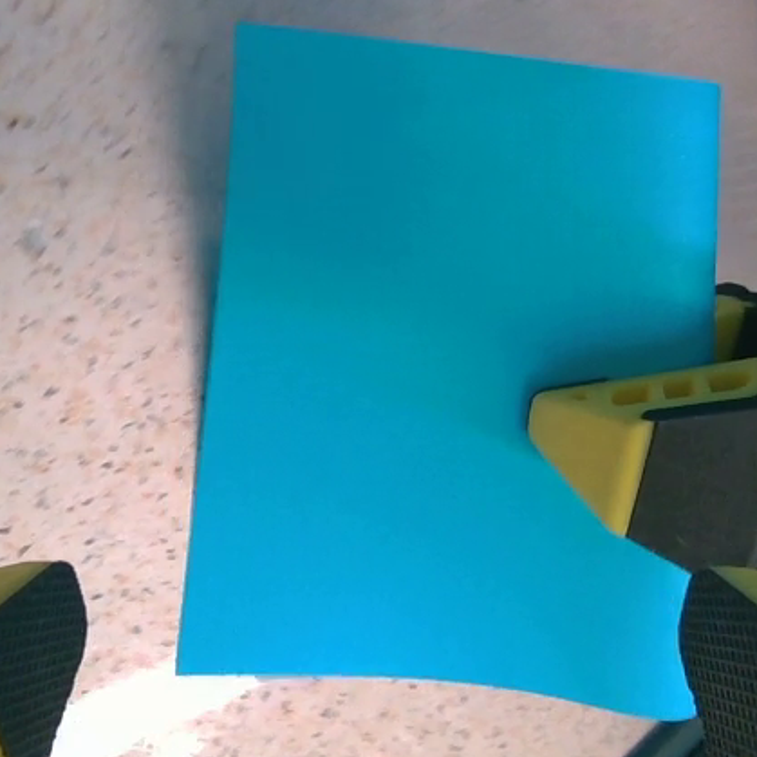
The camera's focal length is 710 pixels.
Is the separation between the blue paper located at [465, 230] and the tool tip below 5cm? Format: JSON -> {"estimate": false}
